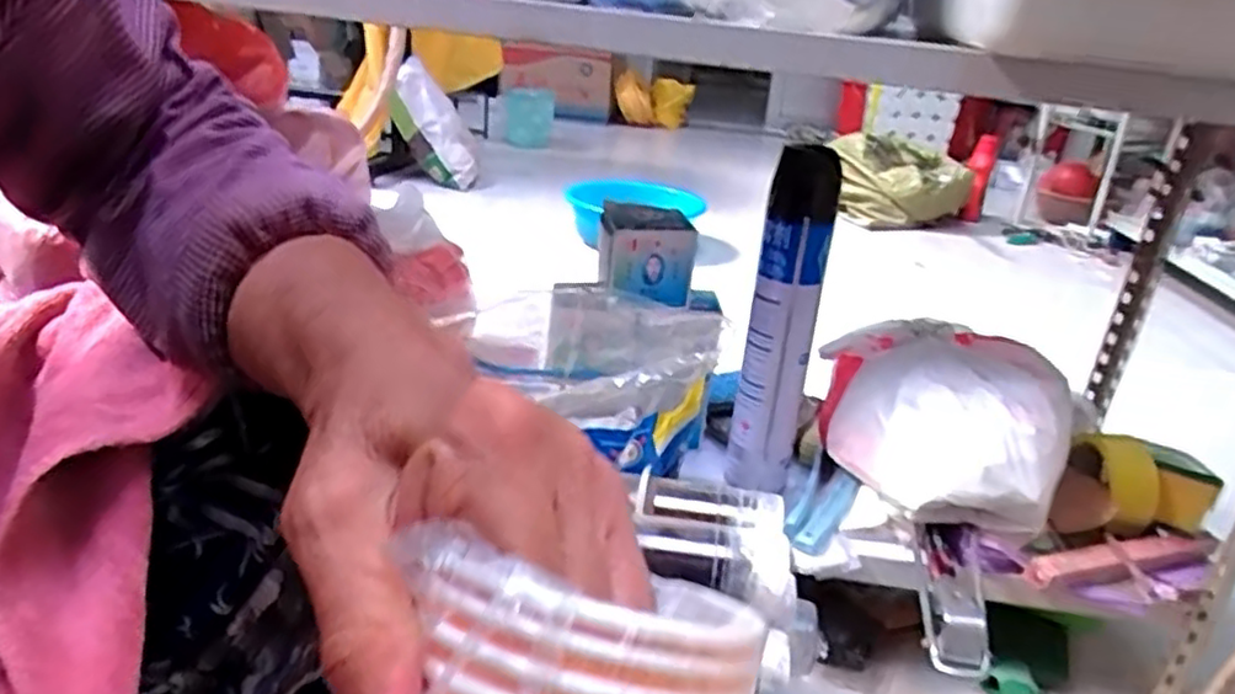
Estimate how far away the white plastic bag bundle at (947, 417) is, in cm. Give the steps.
Endpoints: (821, 429), (1077, 429)
Actual span ≈ 24.8 cm
Span in the image = 1077 - 821 = 256 px
Focal length ≈ 800 px
Depth = focal length · actual span / span in the image = 800 · 24.8 / 256 = 77.5 cm
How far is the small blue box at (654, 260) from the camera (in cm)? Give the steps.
Endpoints: (650, 205), (651, 300)
Actual span ≈ 9.5 cm
Span in the image = √((651 - 650)² + (300 - 205)²) = 95 px
Depth = focal length · actual span / span in the image = 800 · 9.5 / 95 = 80.0 cm
